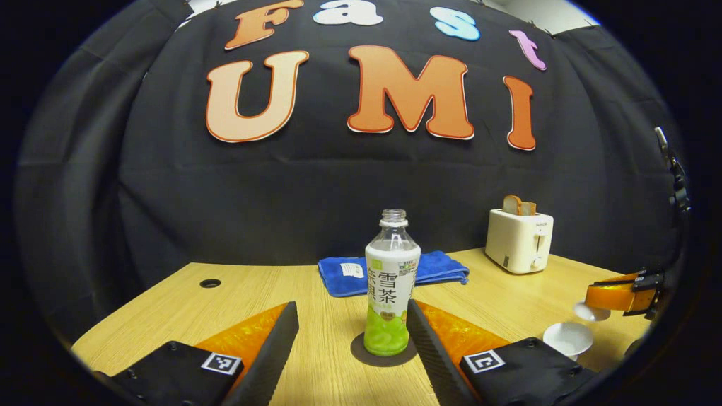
Q1. Not the pixel distance, the real one: how far is the dark round coaster at [361, 354] from the white toaster at [520, 239]? No need to be exact.
A1. Roughly 49 centimetres in a straight line.

Q2. I want to know how far the white toaster at [520, 239] is from the camera. No need to be exact.
A2. About 48 centimetres.

Q3. Is the dark round coaster at [361, 354] nearer to the camera than the surface at [189, 83], or the other way round?
A3. The dark round coaster at [361, 354] is the nearer one.

Q4. Camera distance of the surface at [527, 150]? No need to be exact.
A4. Around 66 centimetres.

Q5. Does the surface at [496, 80] lie farther from the camera than the surface at [447, 329]? (yes/no)
A5. Yes

Q6. What's the z-distance of the surface at [351, 199] from the camera? No need to be exact.
A6. The surface at [351, 199] sits about 61 centimetres away.

Q7. For the log: distance between the surface at [351, 199] and the surface at [300, 85]? No need to be exact.
A7. I get 40 centimetres.

